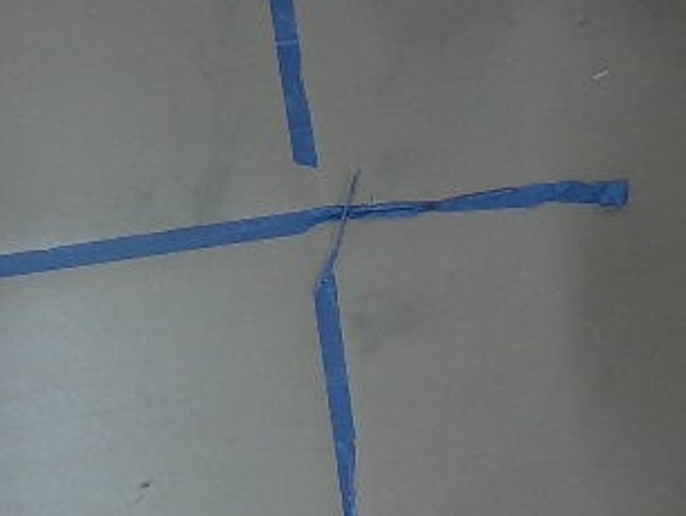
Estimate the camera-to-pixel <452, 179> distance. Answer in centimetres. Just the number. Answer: 44.7
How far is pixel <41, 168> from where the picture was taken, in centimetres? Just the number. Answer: 44.0
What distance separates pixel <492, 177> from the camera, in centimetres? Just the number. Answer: 44.8
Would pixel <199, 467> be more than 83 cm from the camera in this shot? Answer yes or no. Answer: no
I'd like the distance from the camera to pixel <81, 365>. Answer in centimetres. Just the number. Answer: 45.5
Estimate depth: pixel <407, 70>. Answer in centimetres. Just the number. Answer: 43.9
